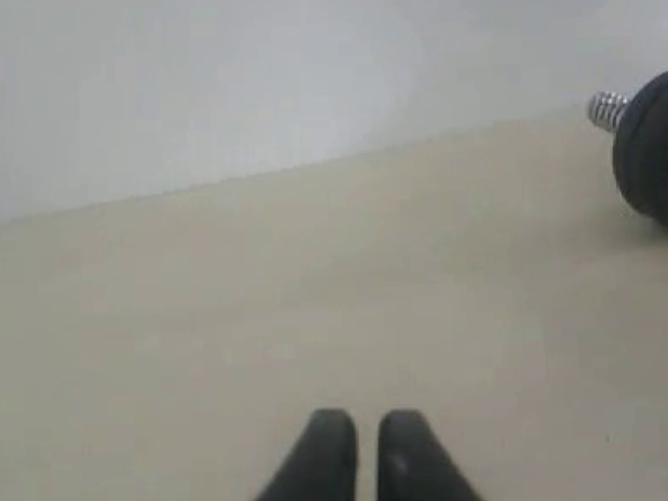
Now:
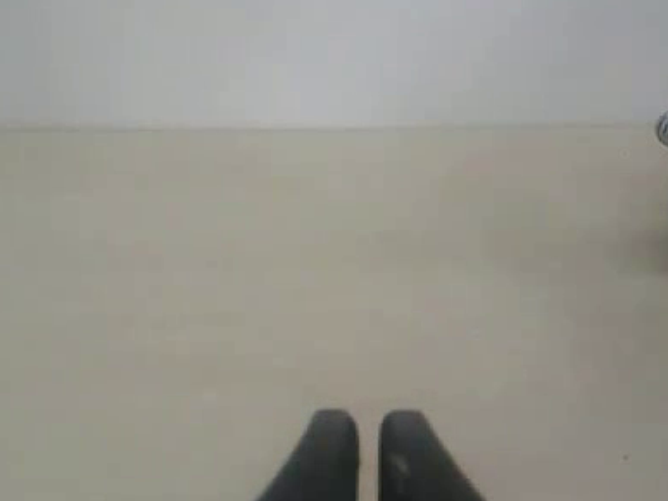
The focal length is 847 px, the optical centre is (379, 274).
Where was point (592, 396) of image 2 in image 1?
[566, 382]
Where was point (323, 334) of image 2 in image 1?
[293, 367]
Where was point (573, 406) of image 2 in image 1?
[549, 395]
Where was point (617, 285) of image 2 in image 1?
[574, 269]
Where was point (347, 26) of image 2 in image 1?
[271, 62]
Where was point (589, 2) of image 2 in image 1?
[502, 0]
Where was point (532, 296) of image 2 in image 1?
[493, 294]
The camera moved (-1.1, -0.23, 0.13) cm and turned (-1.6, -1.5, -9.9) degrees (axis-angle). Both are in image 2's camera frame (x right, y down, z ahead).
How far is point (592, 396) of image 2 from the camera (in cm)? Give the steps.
Match in image 1: (566, 382)
Lens distortion: small
Without the rotation = (566, 382) rotated by (1.6, 1.5, 9.9) degrees = (569, 391)
Disparity in x = 569 - 592 = -23 px
Pixels from centre = 569 - 379 = 190 px
Depth = (focal length × move right - pixels from centre × move ahead) / disparity = (847 × (-1.1) - 190 × 0.13) / (-23) = (-931.7 - 24.7) / (-23) = -956.4 / (-23) = 41.6 cm
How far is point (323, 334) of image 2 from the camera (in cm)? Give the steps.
Match in image 1: (293, 367)
Lens distortion: small
Without the rotation = (293, 367) rotated by (1.6, 1.5, 9.9) degrees = (303, 329)
Disparity in x = 303 - 323 = -20 px
Pixels from centre = 303 - 379 = -76 px
Depth = (focal length × move right - pixels from centre × move ahead) / disparity = (847 × (-1.1) - (-76) × 0.13) / (-20) = (-931.7 - (-9.88)) / (-20) = -921.82 / (-20) = 46.1 cm
